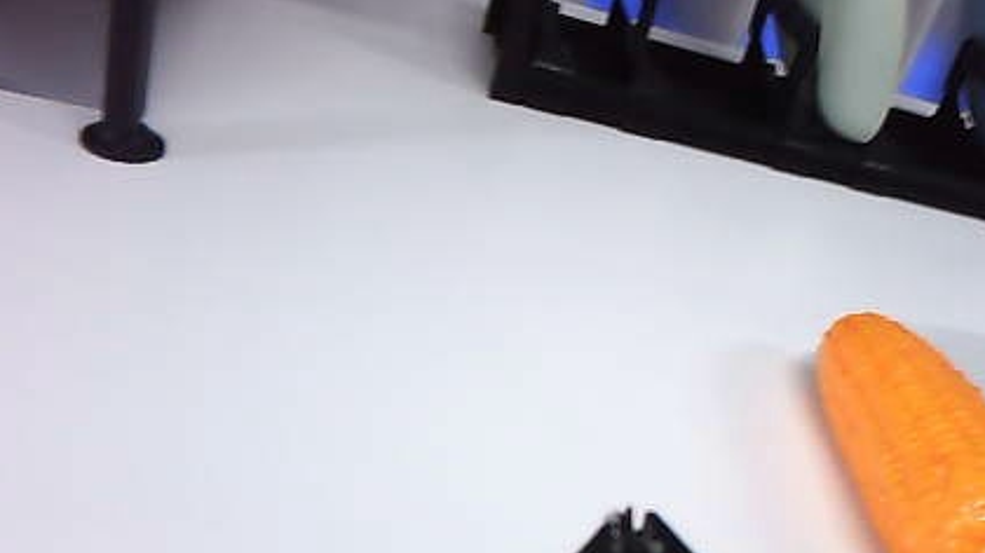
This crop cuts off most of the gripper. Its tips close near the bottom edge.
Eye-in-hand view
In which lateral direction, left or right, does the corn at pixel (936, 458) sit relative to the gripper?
right
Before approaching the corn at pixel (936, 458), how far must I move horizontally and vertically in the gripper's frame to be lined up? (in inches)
3.5 to the right and 2.8 down
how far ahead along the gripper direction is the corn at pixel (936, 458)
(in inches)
6.5
